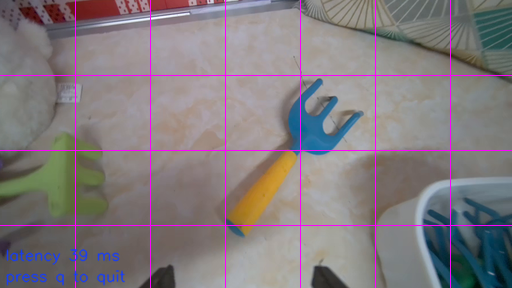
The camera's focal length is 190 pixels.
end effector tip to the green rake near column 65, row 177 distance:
18 centimetres
